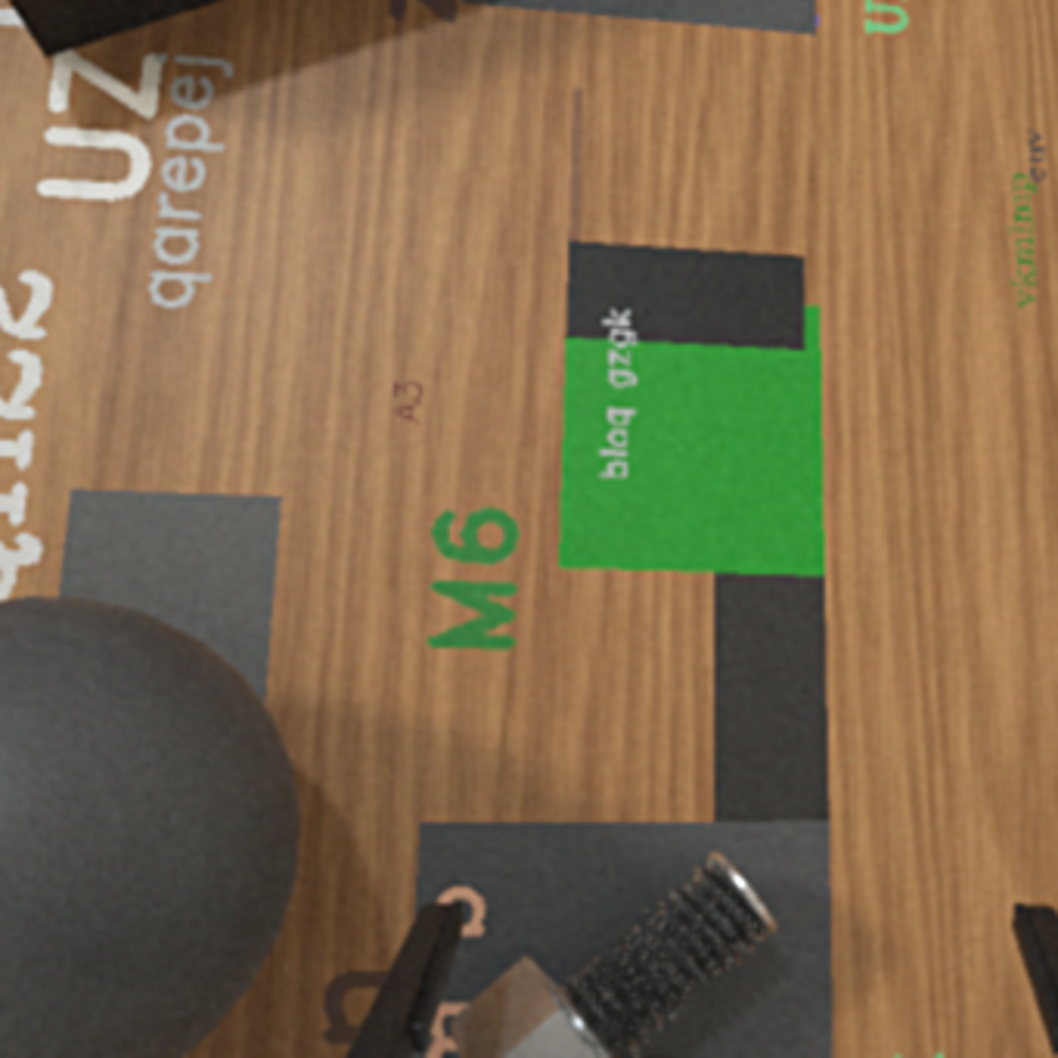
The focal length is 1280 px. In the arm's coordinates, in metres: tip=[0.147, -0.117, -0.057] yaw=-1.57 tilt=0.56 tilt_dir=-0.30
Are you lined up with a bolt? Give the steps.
Bolt: at (622, 985)
Where the gripper would land: (705, 893)
Offset right in the image: about -0.013 m
Offset up in the image: about -0.012 m
Image right, in the arm's axes = (cos(yaw), sin(yaw)) = (cos(-1.57), sin(-1.57)) = (0.001, -1.000)
Image up, in the arm's axes = (-sin(yaw), cos(yaw)) = (1.000, 0.001)
Move = offset right * image right + offset up * image up = -0.013 * (0.001, -1.000) + (-0.012) * (1.000, 0.001) = (-0.012, 0.013) m
Target = tip + move = (0.147, -0.117) + (-0.012, 0.013) = (0.135, -0.104) m
Length of the move = sqrt((-0.012)^2 + 0.013^2) = 0.018 m
Lined up (within 0.02 m)? 0.018 < 0.02, so yes
